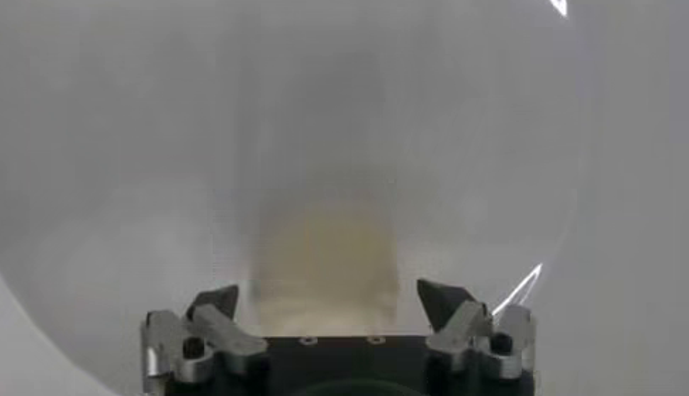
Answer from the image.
[request] Please report how much more distance separates the camera from pixel [630, 250] than from pixel [455, 26]. Answer in inches.
[reply] Roughly 3.0 inches
[request] How far from the camera would you say pixel [591, 311] is (inches)?
[reply] Roughly 12.9 inches
[request] Which is at a greater distance from the camera, pixel [658, 105] or pixel [187, 266]?
[reply] Pixel [658, 105]
